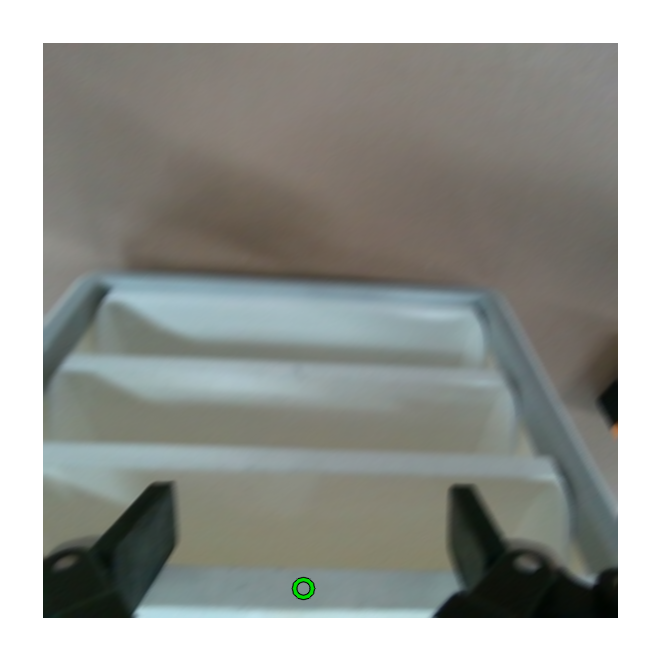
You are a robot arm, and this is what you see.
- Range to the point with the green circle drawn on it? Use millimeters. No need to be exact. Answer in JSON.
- {"answer_mm": 164}
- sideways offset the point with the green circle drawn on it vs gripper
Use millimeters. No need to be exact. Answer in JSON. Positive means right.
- {"right_mm": -4}
